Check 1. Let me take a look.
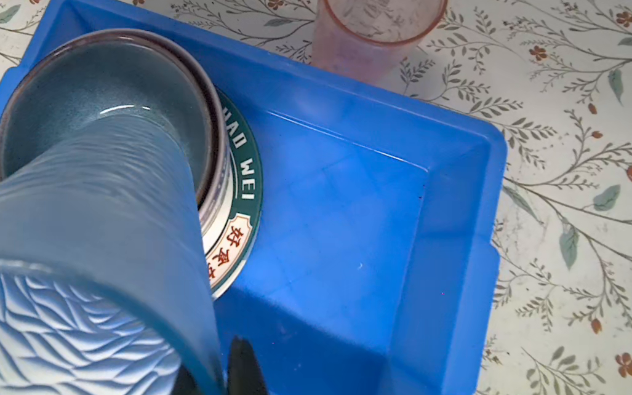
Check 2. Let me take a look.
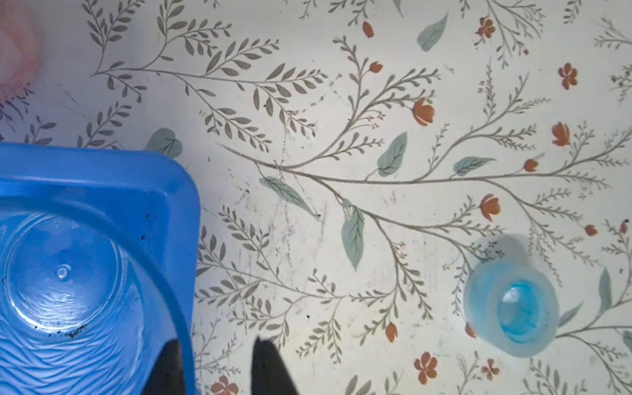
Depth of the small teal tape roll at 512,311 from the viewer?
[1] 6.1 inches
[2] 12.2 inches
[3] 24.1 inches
[2]
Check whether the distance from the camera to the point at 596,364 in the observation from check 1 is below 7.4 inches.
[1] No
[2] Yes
[1]
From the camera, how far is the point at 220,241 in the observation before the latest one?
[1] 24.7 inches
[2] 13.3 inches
[2]
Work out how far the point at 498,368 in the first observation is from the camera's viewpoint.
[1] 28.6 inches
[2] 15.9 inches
[2]
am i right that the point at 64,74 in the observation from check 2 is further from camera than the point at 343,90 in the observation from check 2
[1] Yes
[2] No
[2]
